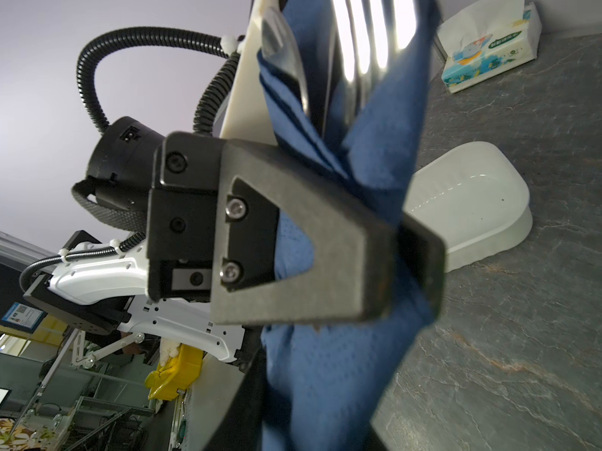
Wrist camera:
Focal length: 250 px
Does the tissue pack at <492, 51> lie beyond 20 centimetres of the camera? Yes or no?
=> yes
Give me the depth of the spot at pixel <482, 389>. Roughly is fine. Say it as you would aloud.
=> thirty-one centimetres
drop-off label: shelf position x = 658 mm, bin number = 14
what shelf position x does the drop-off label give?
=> the label gives a shelf position x of 658 mm.
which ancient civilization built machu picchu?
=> machu picchu was built by the inca.
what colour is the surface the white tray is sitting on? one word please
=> grey
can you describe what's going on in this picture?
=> a robot gripper is holding a blue napkin wrapped around some shiny cutlery, including a fork. behind it there's a white plastic tray and a tissue pack on a grey surface. off to the left you can see a white and black robot arm and something yellow in the background.
